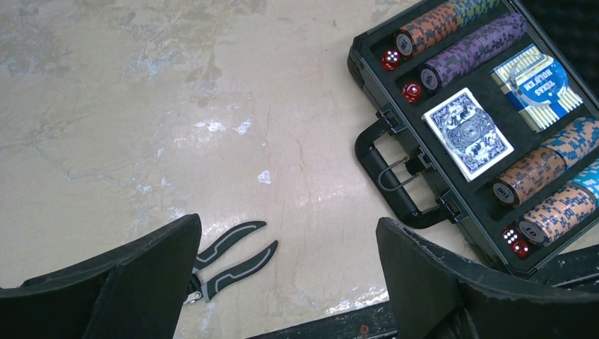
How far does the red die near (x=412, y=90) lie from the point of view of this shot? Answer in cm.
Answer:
36.0 cm
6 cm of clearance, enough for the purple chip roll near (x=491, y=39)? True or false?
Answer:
true
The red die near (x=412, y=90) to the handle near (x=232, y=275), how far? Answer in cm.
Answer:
30.4 cm
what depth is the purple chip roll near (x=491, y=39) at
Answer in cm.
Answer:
35.3 cm
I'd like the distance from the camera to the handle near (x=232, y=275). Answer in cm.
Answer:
35.2 cm
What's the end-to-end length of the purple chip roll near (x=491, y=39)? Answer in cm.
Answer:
14.3 cm
